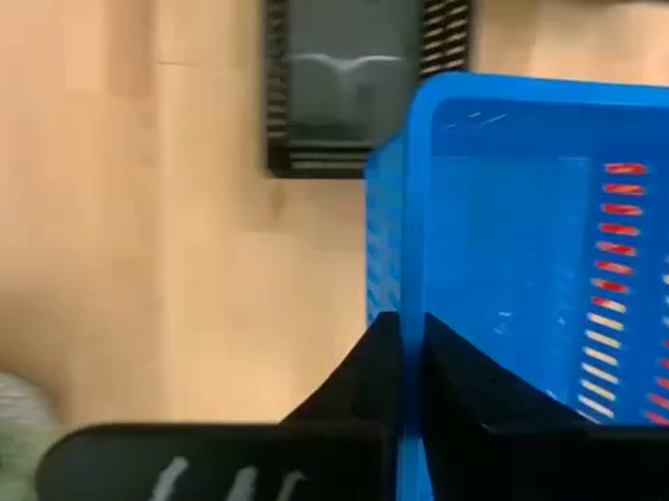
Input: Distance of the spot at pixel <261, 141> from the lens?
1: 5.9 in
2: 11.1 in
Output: 2: 11.1 in
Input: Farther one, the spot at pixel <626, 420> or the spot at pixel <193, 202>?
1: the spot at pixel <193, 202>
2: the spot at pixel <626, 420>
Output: 1: the spot at pixel <193, 202>
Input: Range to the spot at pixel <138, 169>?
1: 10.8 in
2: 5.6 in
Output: 1: 10.8 in
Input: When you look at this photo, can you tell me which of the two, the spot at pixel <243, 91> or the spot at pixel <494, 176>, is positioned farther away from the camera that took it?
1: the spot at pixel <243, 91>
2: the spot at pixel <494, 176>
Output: 1: the spot at pixel <243, 91>
